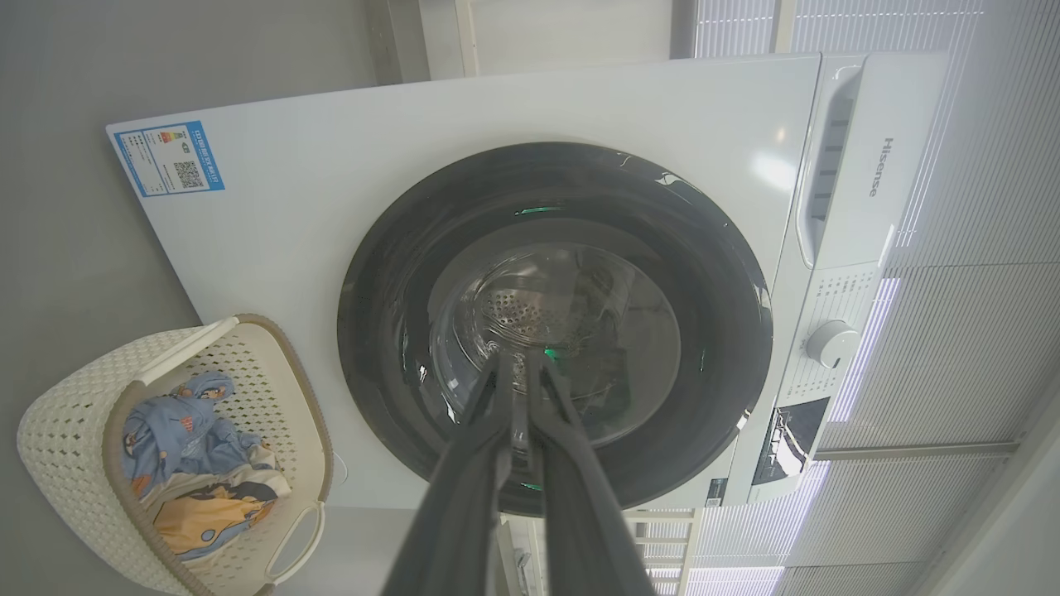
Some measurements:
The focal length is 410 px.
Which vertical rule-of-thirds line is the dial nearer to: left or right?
right
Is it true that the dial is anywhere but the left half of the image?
yes
